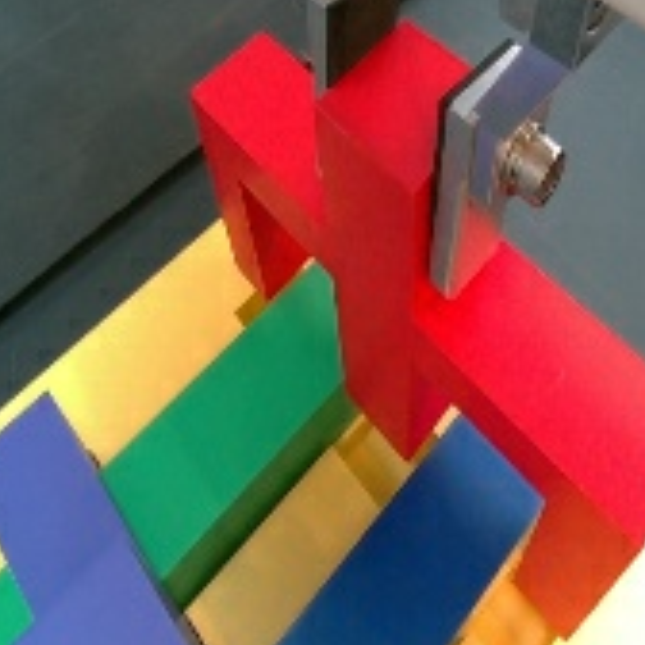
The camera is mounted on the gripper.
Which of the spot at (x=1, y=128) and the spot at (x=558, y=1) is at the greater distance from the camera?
The spot at (x=1, y=128).
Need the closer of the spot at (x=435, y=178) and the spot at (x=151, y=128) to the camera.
The spot at (x=435, y=178).
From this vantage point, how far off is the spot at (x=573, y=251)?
Roughly 0.339 metres.
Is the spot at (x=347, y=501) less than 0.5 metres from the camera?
Yes.
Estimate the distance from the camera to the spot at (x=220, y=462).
Roughly 0.208 metres.
